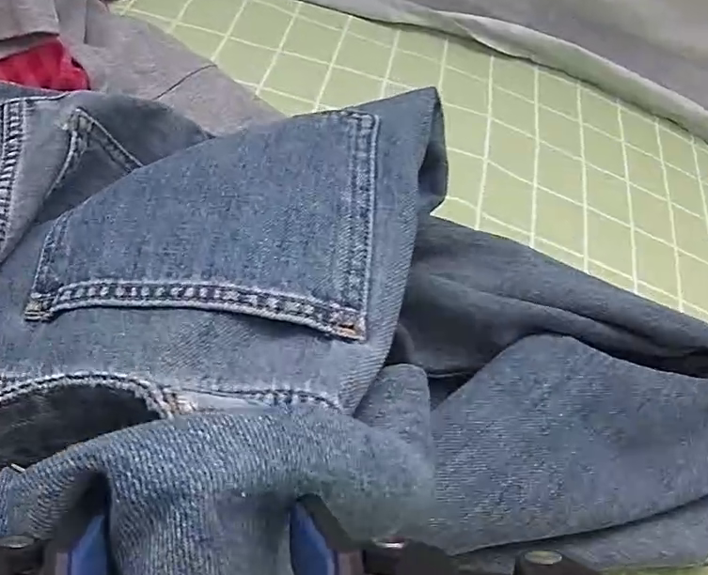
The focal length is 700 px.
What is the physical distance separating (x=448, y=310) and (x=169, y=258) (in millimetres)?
118

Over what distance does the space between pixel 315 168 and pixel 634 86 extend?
0.374 m

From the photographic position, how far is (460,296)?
0.981 feet

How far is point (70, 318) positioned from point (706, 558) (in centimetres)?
32.2

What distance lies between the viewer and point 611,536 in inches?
11.68

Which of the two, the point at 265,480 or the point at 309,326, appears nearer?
the point at 265,480

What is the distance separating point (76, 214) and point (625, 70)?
1.449 feet

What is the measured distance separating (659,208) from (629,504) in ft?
0.844

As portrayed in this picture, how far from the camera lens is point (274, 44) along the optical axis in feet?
1.516

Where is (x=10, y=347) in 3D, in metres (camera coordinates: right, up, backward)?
(-0.132, -0.022, -0.250)

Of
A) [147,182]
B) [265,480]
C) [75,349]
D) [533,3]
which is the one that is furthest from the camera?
[533,3]

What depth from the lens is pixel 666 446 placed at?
305 millimetres

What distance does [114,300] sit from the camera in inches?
9.82

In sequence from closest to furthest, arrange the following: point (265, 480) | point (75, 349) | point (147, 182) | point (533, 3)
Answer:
point (265, 480) < point (75, 349) < point (147, 182) < point (533, 3)

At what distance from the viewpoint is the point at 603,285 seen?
312mm

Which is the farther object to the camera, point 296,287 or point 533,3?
point 533,3

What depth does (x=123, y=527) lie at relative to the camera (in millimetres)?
120

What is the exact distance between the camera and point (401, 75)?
47.6 centimetres

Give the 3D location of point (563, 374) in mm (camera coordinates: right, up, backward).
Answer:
(92, -35, -295)

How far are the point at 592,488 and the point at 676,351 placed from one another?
83mm

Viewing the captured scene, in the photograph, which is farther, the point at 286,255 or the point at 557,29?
the point at 557,29

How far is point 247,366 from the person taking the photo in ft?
0.757

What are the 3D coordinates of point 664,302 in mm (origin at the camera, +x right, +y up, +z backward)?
(201, -5, -422)
